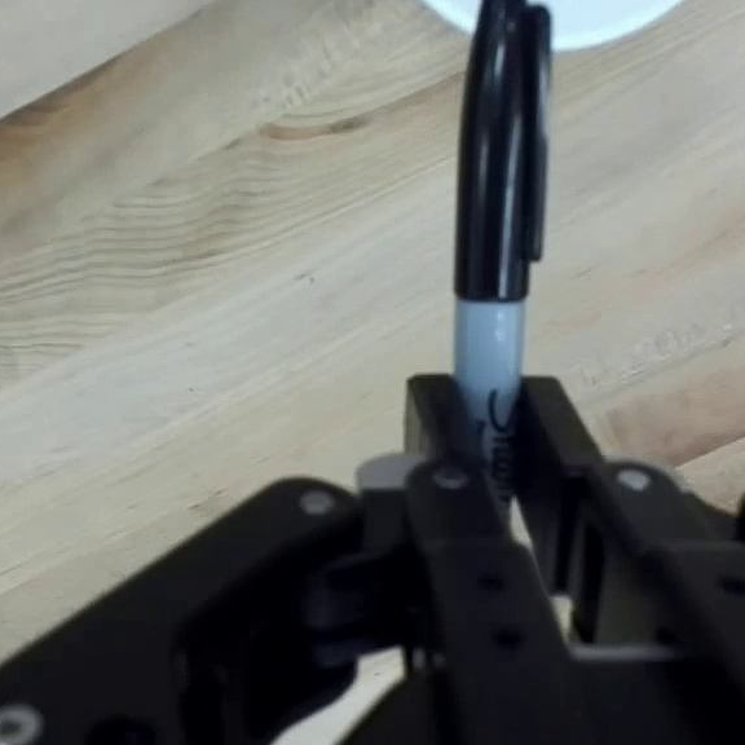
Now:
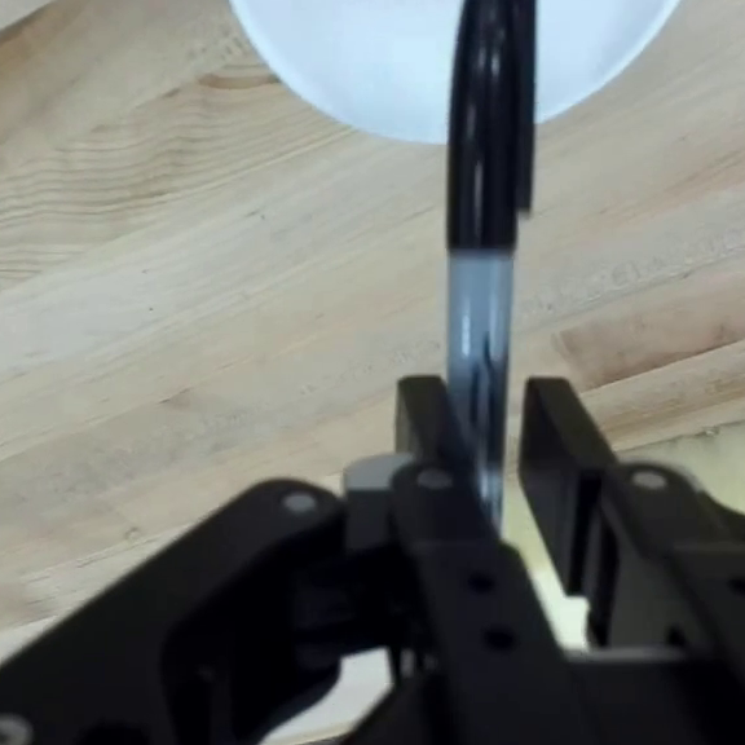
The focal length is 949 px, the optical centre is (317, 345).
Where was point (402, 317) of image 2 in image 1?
hidden
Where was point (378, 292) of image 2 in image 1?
[425, 367]
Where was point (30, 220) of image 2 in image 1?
[79, 285]
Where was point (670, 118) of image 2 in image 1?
[700, 170]
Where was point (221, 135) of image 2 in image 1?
[278, 188]
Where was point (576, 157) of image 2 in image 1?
[612, 212]
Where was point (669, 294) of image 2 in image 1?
[711, 365]
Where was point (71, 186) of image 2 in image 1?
[125, 246]
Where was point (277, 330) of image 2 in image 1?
[321, 414]
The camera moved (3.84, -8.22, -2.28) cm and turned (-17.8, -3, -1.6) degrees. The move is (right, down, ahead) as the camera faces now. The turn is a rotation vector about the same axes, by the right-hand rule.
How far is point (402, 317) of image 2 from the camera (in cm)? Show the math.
In image 1: hidden, so can't triangulate
Estimated depth ≈ 38.5 cm
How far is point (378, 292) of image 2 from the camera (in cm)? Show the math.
In image 1: (425, 367)
Lens distortion: small
With the camera's turn undone = (425, 367) rotated by (17.8, 3, 1.6) degrees = (485, 67)
Parallax in y = 67 - 292 = -225 px
Pixels from centre = 67 - 345 = -278 px
Depth = (focal length × move down - pixels from centre × move ahead) / parallax = (949 × (-8.22) - (-278) × (-2.28)) / (-225) = (-7800.78 - 633.84) / (-225) = -8434.62 / (-225) = 37.5 cm
